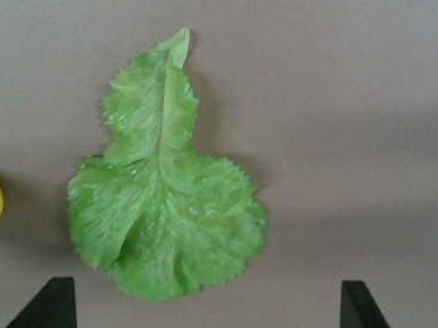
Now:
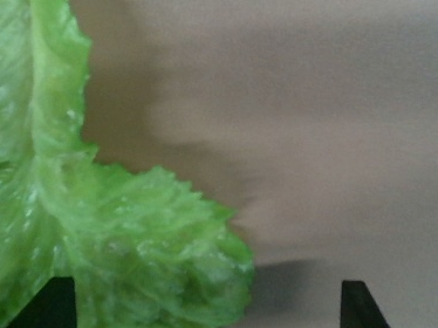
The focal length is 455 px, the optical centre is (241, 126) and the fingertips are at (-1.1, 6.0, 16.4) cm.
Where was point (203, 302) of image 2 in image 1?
[238, 241]
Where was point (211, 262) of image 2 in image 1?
[244, 218]
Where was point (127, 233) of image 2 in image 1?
[201, 197]
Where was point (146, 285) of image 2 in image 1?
[209, 228]
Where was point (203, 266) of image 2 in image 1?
[239, 219]
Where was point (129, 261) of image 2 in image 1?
[200, 215]
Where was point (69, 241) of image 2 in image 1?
[170, 203]
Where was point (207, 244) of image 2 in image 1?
[242, 207]
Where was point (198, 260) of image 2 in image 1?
[237, 216]
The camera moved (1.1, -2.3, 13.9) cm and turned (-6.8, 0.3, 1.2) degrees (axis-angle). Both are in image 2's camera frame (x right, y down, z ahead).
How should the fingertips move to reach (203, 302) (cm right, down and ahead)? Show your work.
Match in image 1: (238, 241)
Lens distortion: small
Corrected for the turn = (238, 241) rotated by (6.8, -0.3, -1.2) degrees = (238, 185)
Parallax in y = 185 - 302 = -117 px
Pixels from centre = 185 - 126 = 59 px
Depth = (focal length * move down - pixels from centre * move ahead) / parallax = (455 * (-2.3) - 59 * 13.9) / (-117) = (-1046.5 - 820.1) / (-117) = -1866.6 / (-117) = 16.0 cm
Right of the camera = (x - centre x) * depth / focal length = (203 - 241) * 16.0 / 455 = -1.3 cm
Down from the camera = (y - centre y) * depth / focal length = (302 - 126) * 16.0 / 455 = 6.2 cm
Offset = (right, down, depth) - fingertips = (-1.3, 6.2, 16.0) - (-1.1, 6.0, 16.4) = (-0.2, 0.2, -0.4) cm
Would the fingertips close on that exact spot? yes
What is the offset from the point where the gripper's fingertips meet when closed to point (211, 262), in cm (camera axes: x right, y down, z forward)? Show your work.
Match in image 1: (244, 218)
Lens distortion: small
Corrected for the turn = (244, 218) rotated by (6.8, -0.3, -1.2) degrees = (243, 163)
Parallax in y = 163 - 262 = -99 px
Pixels from centre = 163 - 126 = 37 px
Depth = (focal length * move down - pixels from centre * move ahead) / parallax = (455 * (-2.3) - 37 * 13.9) / (-99) = (-1046.5 - 514.3) / (-99) = -1560.8 / (-99) = 15.8 cm
Right of the camera = (x - centre x) * depth / focal length = (211 - 241) * 15.8 / 455 = -1.0 cm
Down from the camera = (y - centre y) * depth / focal length = (262 - 126) * 15.8 / 455 = 4.7 cm
Offset = (right, down, depth) - fingertips = (-1.0, 4.7, 15.8) - (-1.1, 6.0, 16.4) = (0.1, -1.3, -0.6) cm
Would the fingertips close on that exact spot? maybe
